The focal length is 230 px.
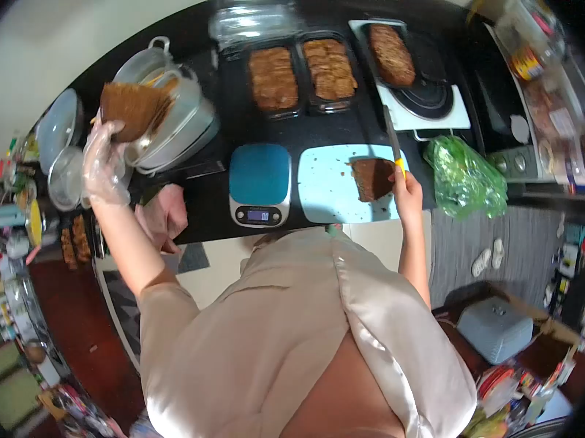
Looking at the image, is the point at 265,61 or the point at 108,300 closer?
the point at 265,61

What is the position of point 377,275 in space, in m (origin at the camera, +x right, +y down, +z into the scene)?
(0.103, 0.068, 0.254)

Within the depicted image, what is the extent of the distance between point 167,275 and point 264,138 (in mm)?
1262

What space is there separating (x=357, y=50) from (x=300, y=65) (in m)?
0.186

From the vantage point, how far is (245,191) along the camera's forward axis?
543 millimetres

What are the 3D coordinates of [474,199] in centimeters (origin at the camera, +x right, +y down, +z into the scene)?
(46.7, -5.2, 43.4)

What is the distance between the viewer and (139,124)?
0.905ft

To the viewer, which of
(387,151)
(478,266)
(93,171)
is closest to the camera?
(93,171)

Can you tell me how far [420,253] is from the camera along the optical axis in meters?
0.378

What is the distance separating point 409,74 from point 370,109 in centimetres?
14.9

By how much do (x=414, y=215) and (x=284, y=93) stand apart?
1.219 feet

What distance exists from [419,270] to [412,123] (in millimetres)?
351

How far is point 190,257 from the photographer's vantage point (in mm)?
1416

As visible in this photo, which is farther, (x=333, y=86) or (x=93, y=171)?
(x=333, y=86)

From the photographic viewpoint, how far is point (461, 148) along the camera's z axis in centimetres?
41.8

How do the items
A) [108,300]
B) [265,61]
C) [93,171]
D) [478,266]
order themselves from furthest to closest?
[108,300] → [478,266] → [265,61] → [93,171]

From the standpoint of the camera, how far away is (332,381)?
0.512 feet

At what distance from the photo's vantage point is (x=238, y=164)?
0.533 metres

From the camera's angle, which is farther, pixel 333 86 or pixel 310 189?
pixel 310 189

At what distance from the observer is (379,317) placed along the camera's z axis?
0.215 metres

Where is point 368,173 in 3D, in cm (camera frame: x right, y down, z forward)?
(17.2, -10.3, 48.2)

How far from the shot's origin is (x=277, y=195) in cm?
54.0

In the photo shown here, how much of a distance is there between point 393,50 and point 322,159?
34.9 centimetres
